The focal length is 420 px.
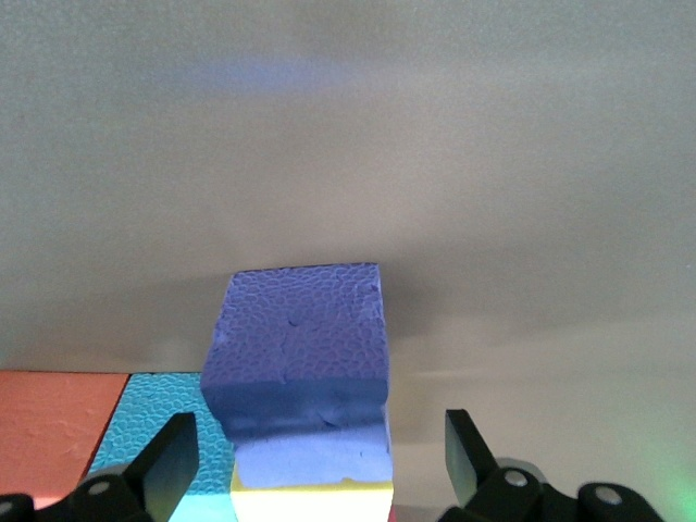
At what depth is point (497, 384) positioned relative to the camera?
22.0 centimetres

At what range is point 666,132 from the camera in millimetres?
141

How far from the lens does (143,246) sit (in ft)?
0.53

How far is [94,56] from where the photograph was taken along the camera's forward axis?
122 millimetres

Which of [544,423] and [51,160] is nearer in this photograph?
[51,160]

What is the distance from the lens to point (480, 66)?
0.416ft

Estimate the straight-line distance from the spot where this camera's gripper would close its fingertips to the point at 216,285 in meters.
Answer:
0.07

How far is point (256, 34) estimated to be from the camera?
12.0 centimetres

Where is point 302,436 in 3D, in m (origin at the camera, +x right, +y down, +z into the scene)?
(-0.015, 0.056, 0.135)

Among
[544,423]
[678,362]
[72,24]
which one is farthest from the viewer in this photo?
[544,423]

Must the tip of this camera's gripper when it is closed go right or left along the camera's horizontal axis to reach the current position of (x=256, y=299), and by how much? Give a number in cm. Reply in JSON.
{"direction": "left", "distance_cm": 2.4}

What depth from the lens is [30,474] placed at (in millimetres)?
165

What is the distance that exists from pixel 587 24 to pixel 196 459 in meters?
0.19

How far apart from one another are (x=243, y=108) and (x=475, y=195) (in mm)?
86

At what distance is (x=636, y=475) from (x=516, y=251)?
0.753ft

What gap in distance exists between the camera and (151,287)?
0.573 feet

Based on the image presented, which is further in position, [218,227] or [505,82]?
[218,227]

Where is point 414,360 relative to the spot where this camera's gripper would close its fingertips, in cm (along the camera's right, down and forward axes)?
(4.2, -1.2, 4.3)

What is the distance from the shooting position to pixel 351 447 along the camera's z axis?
5.44 inches

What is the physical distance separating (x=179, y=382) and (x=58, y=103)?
0.426 ft

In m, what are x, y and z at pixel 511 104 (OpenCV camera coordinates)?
(0.052, -0.051, 0.134)

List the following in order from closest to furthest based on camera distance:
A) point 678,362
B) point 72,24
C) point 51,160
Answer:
point 72,24
point 51,160
point 678,362

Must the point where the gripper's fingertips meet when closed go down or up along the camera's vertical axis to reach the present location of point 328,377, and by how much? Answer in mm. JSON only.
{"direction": "up", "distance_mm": 26}

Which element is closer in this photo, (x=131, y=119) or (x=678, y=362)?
(x=131, y=119)

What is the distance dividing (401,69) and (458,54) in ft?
0.06

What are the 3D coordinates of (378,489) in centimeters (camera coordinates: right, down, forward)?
(1.0, 8.0, 14.8)
